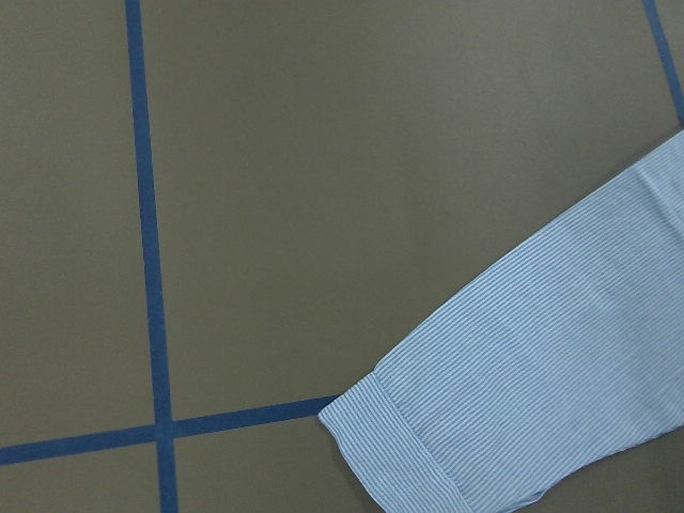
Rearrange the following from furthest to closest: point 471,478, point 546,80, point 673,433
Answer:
point 546,80 → point 673,433 → point 471,478

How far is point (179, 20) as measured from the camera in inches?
13.60

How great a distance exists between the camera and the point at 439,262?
1.096 ft

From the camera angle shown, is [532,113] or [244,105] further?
[532,113]

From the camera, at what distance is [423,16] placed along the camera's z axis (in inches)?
14.52

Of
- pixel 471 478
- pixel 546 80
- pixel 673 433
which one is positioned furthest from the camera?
pixel 546 80

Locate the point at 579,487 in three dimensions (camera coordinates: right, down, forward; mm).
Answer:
(152, 146, 317)

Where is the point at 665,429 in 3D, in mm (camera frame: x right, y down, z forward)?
(214, 112, 327)

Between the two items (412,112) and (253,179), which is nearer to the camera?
(253,179)

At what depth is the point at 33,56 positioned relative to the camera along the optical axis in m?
0.328

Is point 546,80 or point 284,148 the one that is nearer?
point 284,148

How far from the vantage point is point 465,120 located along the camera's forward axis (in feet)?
1.168

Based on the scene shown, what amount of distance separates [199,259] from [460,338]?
0.176 metres

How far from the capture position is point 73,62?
33.1 centimetres

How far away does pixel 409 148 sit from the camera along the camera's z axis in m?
0.347

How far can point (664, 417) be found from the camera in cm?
33.0

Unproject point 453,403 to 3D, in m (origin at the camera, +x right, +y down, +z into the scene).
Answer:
(0.070, 0.091, 0.315)

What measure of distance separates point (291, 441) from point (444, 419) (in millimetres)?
96

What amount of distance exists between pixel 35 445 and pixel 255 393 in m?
0.127

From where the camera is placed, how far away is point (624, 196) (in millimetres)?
357

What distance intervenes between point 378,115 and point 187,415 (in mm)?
233

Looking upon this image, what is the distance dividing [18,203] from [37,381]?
11.0 centimetres

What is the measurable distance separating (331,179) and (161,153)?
11.3 cm
